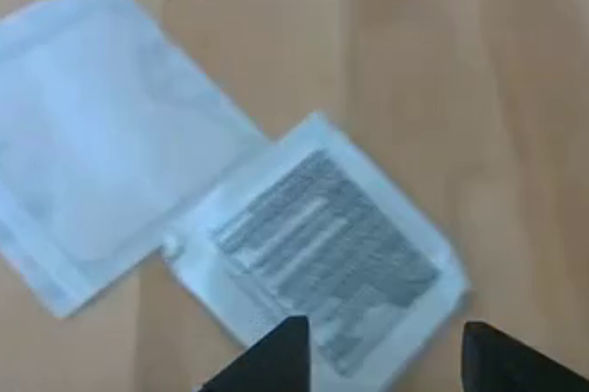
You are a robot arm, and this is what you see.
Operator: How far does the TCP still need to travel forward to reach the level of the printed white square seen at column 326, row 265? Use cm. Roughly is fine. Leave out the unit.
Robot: 2
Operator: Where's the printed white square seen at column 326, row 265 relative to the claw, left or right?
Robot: left
